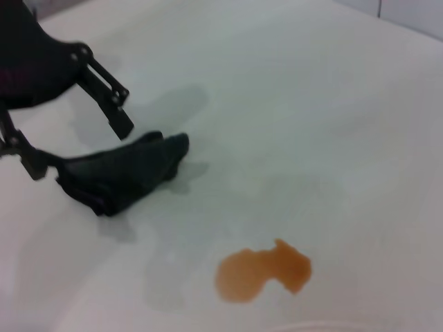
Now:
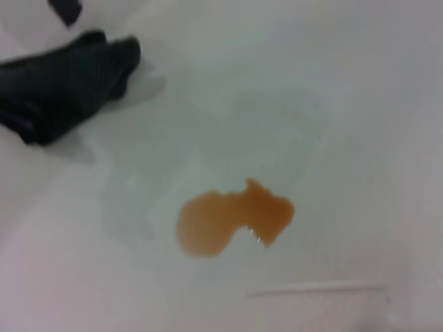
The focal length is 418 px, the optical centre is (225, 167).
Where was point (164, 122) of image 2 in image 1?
[206, 197]
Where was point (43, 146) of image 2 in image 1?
[110, 217]
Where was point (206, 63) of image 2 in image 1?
[241, 152]
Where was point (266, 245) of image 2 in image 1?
[293, 294]
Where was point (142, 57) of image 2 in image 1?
[190, 149]
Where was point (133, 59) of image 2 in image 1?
[183, 149]
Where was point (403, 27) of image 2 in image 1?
[405, 118]
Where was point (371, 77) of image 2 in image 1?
[379, 157]
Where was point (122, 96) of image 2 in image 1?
[174, 178]
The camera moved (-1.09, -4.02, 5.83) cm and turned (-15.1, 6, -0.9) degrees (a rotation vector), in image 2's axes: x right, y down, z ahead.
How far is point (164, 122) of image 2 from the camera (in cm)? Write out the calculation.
In image 1: (206, 197)
Lens distortion: small
Without the rotation = (206, 197) rotated by (15.1, -6, 0.9) degrees = (161, 85)
Shift in y = 85 - 122 = -37 px
Pixels from centre = 85 - 167 = -82 px
Depth = (focal length * move down - pixels from centre * move ahead) / shift = (418 * (-4.02) - (-82) * 5.83) / (-37) = (-1680.36 - (-478.06)) / (-37) = -1202.3 / (-37) = 32.5 cm
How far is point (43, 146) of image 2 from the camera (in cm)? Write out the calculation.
In image 1: (110, 217)
Lens distortion: small
Without the rotation = (110, 217) rotated by (15.1, -6, 0.9) degrees = (61, 104)
Shift in y = 104 - 146 = -42 px
Pixels from centre = 104 - 167 = -63 px
Depth = (focal length * move down - pixels from centre * move ahead) / shift = (418 * (-4.02) - (-63) * 5.83) / (-42) = (-1680.36 - (-367.29)) / (-42) = -1313.07 / (-42) = 31.3 cm
